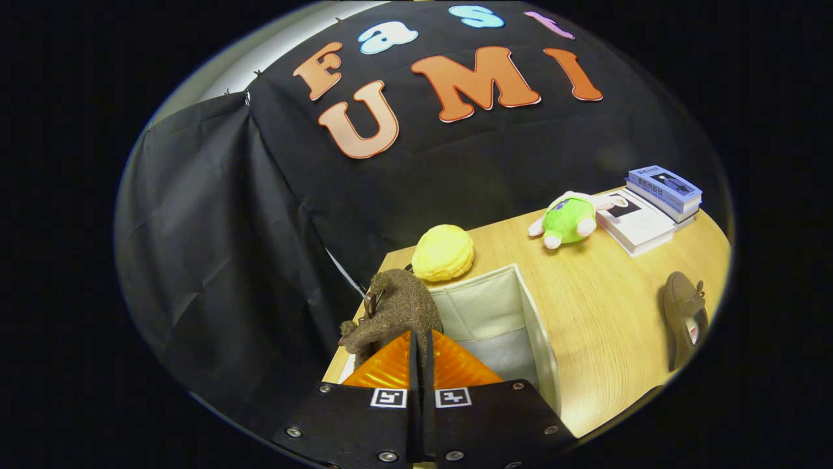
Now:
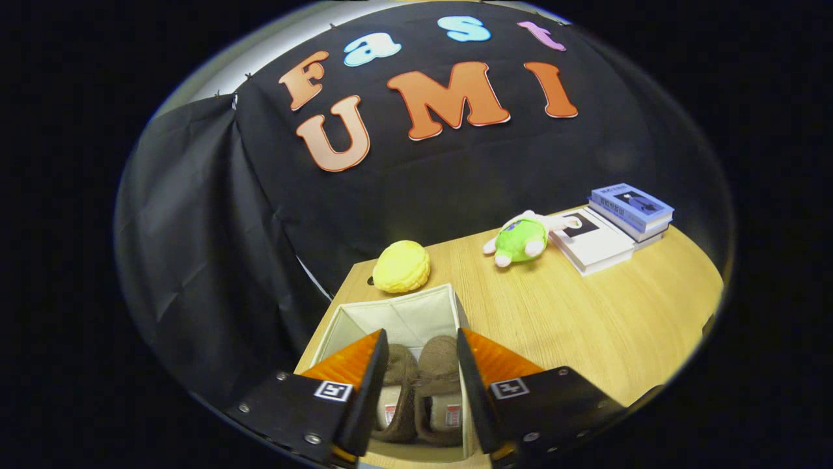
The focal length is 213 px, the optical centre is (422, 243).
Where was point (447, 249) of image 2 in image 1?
[488, 234]
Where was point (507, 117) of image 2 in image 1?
[538, 99]
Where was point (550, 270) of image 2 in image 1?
[599, 252]
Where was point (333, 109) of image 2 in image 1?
[356, 96]
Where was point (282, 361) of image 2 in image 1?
[312, 360]
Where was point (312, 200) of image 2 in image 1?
[339, 189]
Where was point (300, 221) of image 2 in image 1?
[328, 212]
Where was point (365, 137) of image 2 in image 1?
[393, 121]
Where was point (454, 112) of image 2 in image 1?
[484, 94]
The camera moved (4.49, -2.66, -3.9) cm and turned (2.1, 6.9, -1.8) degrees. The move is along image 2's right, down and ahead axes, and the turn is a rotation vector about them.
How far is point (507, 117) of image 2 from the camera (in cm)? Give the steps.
Same point in image 1: (538, 99)
Lens distortion: too large to triangulate
Depth by eye ~ 56.6 cm
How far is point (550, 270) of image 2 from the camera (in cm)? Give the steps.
Same point in image 1: (599, 252)
Lens distortion: too large to triangulate
Depth by eye ~ 44.2 cm
